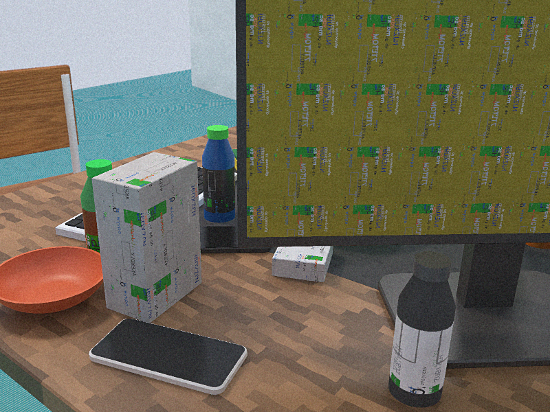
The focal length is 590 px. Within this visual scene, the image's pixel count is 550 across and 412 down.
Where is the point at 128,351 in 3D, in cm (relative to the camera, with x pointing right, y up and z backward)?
(-14.2, -14.1, -57.2)

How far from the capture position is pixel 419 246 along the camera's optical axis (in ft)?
2.637

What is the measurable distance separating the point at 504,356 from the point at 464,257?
0.118 metres

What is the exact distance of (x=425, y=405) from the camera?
1.702 feet

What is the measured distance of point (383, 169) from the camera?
56.6 centimetres

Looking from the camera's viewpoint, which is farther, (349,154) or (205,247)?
(205,247)

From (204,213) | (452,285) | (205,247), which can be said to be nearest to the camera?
(452,285)

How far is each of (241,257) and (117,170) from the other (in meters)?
0.222

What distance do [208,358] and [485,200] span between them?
1.024ft

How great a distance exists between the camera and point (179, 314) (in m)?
0.645

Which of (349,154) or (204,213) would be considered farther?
(204,213)

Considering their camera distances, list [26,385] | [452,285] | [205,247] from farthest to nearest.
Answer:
[205,247] → [452,285] → [26,385]

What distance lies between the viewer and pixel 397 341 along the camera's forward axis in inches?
20.18

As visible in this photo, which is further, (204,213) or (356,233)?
(204,213)

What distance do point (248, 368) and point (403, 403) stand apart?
0.480 ft

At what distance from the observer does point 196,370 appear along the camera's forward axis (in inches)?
21.57

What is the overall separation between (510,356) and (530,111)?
235 mm

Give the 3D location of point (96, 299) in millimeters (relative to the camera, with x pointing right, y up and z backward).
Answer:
(-203, -107, -670)

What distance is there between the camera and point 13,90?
1.939 m

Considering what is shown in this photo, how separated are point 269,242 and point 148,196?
0.423 feet

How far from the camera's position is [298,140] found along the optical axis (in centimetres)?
54.9

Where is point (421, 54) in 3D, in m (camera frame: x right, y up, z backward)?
(0.130, 0.135, -0.525)

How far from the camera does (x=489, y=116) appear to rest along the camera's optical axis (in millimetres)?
552
